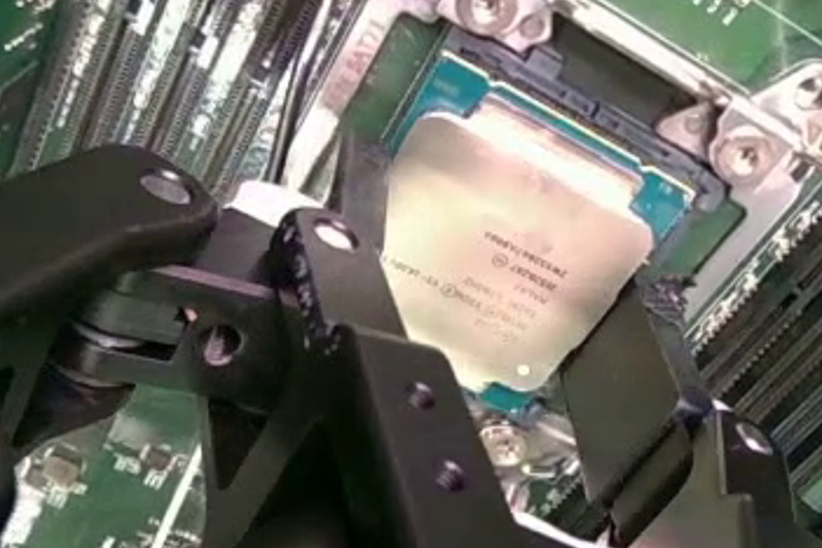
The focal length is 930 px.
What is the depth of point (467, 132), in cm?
13.6
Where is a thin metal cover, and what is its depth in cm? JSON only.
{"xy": [516, 237], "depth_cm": 14.5}
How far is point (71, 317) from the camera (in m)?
0.097
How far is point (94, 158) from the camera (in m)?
0.101
